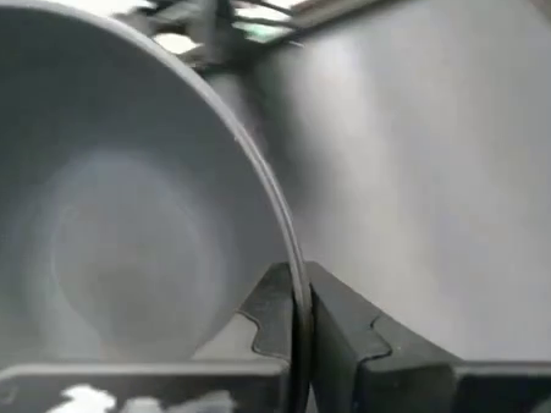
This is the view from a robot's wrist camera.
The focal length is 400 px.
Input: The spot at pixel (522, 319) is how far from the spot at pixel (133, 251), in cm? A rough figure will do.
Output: 28 centimetres
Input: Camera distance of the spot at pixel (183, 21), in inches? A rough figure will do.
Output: 15 inches
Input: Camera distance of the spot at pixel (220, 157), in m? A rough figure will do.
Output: 0.12 metres
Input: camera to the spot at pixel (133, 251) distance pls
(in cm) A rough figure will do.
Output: 14 centimetres
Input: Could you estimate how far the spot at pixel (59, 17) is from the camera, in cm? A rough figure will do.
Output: 10 centimetres
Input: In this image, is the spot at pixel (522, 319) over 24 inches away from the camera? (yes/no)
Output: no
